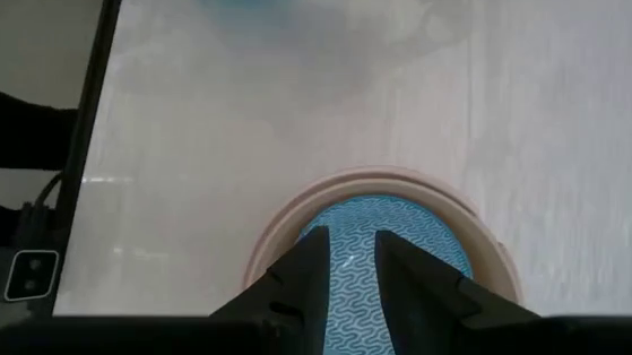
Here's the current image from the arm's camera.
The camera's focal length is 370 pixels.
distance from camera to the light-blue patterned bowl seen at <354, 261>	23.8 cm
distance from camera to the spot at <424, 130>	35.7 cm
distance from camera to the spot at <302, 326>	6.0 cm
